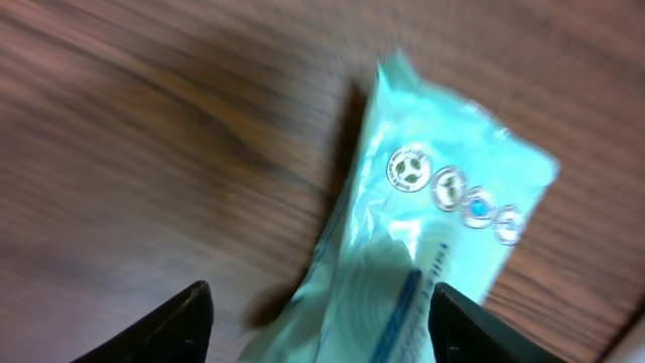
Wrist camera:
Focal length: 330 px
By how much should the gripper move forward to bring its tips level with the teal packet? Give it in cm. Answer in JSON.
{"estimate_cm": 2.6}
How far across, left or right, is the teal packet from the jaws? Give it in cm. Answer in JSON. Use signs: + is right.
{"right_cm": 4.2}
